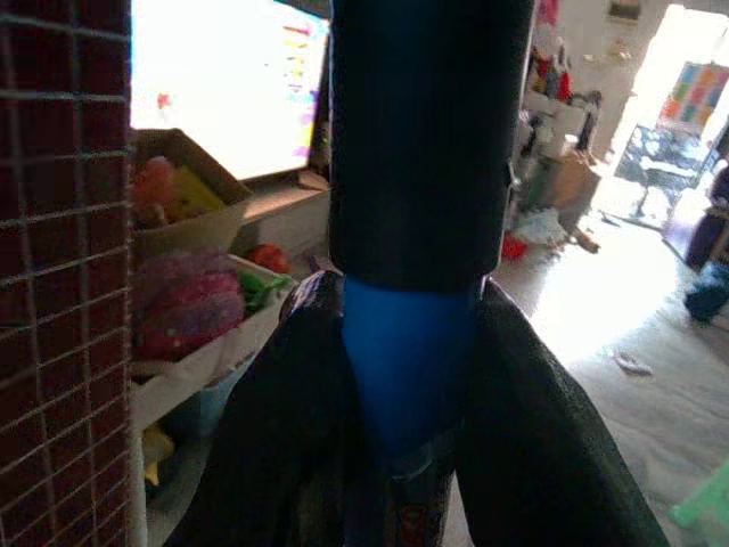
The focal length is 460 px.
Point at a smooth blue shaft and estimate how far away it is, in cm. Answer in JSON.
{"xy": [408, 341], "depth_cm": 6.3}
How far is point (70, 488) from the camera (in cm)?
53.0
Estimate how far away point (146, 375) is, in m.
0.717
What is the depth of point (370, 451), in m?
0.072
